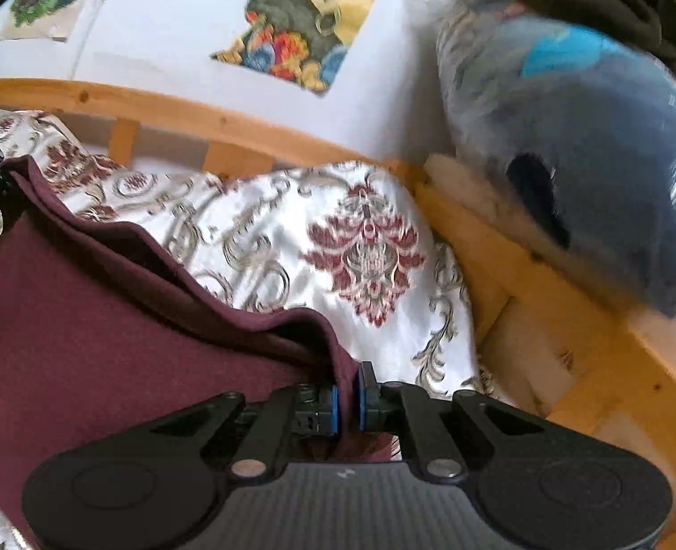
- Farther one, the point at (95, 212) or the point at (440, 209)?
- The point at (440, 209) is further away.
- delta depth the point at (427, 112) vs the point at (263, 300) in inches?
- 11 inches more distance.
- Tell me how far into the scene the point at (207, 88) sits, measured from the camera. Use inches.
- Roughly 20 inches.
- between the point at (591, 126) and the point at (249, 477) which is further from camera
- The point at (591, 126) lies farther out.
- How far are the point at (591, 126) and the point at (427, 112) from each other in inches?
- About 19 inches apart.
